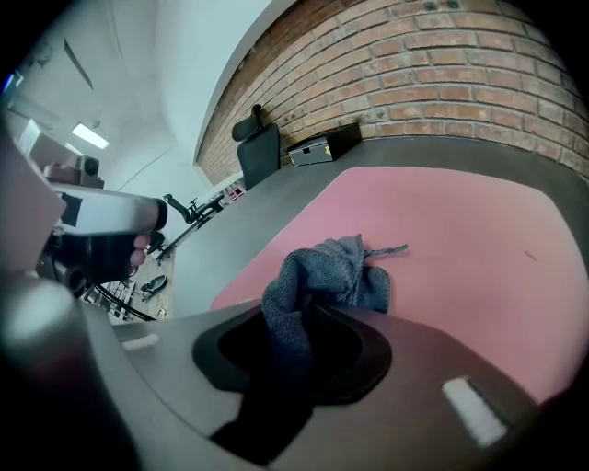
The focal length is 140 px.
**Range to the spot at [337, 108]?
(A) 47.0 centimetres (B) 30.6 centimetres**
A

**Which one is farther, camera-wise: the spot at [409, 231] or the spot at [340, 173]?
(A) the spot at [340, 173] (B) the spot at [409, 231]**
A

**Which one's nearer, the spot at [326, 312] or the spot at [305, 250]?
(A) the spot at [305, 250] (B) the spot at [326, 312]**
B

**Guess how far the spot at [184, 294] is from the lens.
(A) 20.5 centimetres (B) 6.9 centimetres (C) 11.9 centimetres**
A

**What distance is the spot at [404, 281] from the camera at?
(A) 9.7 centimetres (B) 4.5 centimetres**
A

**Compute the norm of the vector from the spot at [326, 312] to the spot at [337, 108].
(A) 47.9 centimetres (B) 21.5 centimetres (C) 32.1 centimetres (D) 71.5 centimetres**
D

